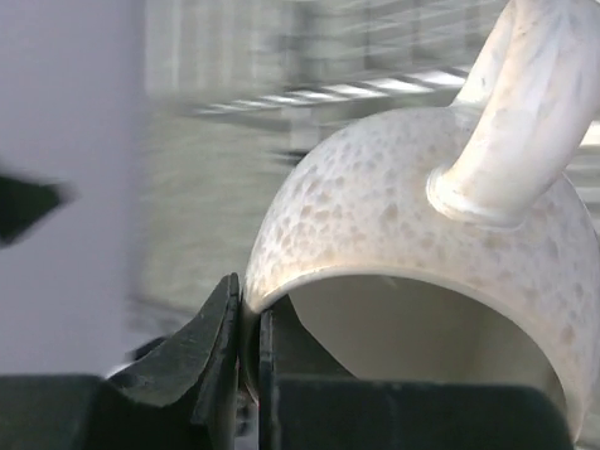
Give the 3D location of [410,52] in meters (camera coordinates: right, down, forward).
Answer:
(0.116, -0.183, 0.533)

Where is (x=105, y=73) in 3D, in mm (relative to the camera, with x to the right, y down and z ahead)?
(-324, -252, 806)

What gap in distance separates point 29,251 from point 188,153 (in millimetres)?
294

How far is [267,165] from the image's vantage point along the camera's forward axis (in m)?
0.685

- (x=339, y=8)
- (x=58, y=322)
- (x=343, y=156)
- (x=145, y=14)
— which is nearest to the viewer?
(x=343, y=156)

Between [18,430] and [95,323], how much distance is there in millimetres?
884

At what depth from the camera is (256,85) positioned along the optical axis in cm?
70.2

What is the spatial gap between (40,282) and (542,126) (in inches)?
32.29

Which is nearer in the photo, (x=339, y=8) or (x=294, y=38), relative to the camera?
(x=339, y=8)

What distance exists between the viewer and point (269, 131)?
26.97 inches

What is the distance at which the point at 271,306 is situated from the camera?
0.114 metres

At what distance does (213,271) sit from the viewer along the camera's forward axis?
0.773 metres

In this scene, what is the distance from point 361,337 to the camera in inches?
6.41

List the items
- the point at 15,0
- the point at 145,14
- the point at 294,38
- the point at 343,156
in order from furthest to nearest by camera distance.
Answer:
the point at 145,14 → the point at 15,0 → the point at 294,38 → the point at 343,156

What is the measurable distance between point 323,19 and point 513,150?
57.9 cm

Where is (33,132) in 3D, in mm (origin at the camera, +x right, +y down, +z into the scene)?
(-409, -141, 735)

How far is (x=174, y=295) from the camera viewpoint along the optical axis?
33.51 inches

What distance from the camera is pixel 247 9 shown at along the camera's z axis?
2.351 ft

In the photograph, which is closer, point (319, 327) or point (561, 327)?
point (561, 327)

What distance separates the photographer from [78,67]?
774mm

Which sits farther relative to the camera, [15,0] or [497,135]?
[15,0]

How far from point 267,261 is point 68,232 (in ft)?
2.510

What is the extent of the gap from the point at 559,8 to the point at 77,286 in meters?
0.842
